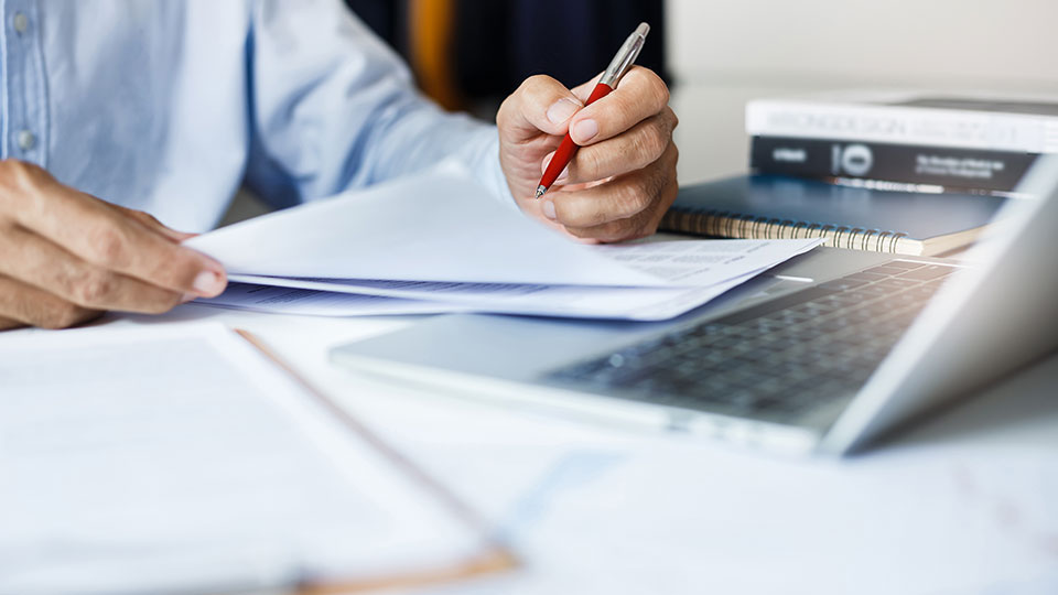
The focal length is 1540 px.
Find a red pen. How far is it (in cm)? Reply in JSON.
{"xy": [596, 94], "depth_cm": 77.2}
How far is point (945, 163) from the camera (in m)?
0.873
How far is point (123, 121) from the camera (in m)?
1.013
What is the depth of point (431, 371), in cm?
58.3
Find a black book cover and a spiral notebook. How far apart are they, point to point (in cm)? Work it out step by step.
Black book cover: at (891, 162), depth: about 89.7 cm
Spiral notebook: at (832, 214), depth: about 81.2 cm
Difference in the image plane: about 6.2 cm
Depth difference = 89.7 - 81.2 = 8.5 cm
Distance = sqrt(difference in the image plane^2 + depth difference^2) = sqrt(6.2^2 + 8.5^2) = 10.5 cm
